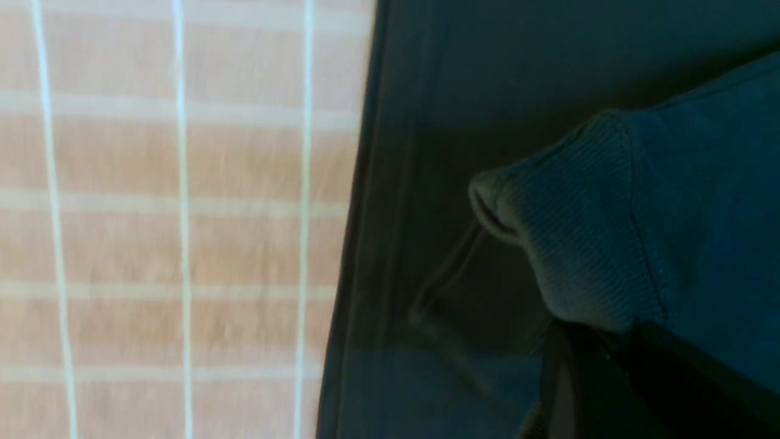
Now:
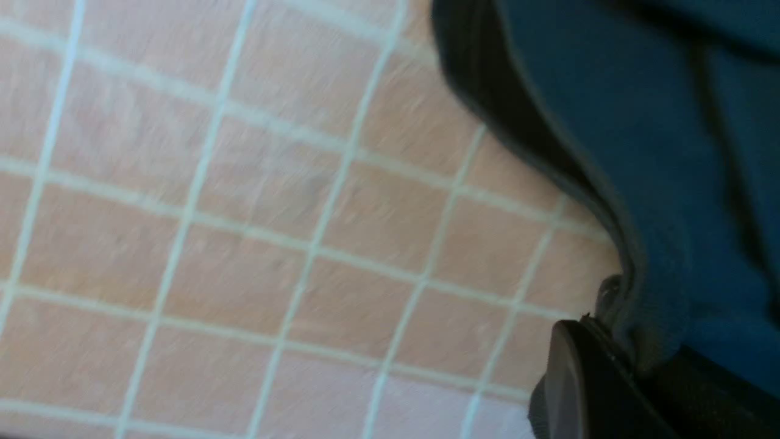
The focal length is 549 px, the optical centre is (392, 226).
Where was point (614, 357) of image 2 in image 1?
on the gripper
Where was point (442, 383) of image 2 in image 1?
out of view
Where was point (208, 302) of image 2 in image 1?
out of view
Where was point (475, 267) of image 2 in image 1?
out of view
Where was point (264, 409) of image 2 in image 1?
out of view
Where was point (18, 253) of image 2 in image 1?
out of view
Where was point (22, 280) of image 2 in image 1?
out of view
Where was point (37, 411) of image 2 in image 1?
out of view
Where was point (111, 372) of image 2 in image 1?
out of view
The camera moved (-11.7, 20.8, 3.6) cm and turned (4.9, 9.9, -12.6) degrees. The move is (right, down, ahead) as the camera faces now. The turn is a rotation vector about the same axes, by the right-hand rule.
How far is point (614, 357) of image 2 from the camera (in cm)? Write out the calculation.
In image 1: it moves with the camera, so can't triangulate
Estimated depth ≈ 10.0 cm
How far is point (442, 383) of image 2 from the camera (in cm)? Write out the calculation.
In image 1: out of view, so can't triangulate
Estimated depth ≈ 25.1 cm
